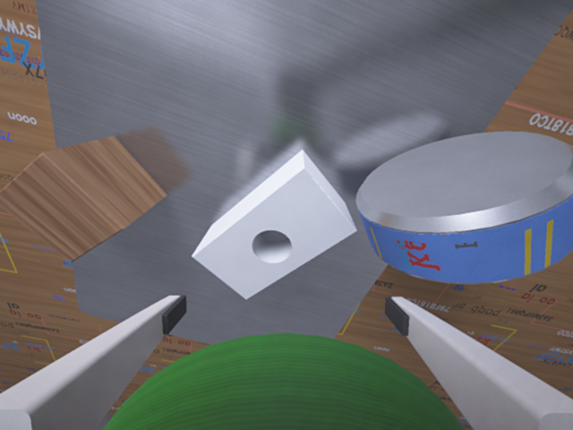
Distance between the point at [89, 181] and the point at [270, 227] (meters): 0.10 metres
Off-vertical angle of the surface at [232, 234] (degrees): 90°
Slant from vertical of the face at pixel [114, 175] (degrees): 0°
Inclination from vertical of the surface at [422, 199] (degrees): 0°
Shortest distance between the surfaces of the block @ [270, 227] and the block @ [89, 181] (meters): 0.04 metres
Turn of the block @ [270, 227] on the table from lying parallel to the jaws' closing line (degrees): 41°
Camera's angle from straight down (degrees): 28°
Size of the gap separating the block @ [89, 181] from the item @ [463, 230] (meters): 0.13 metres
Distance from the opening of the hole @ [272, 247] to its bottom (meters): 0.02 metres
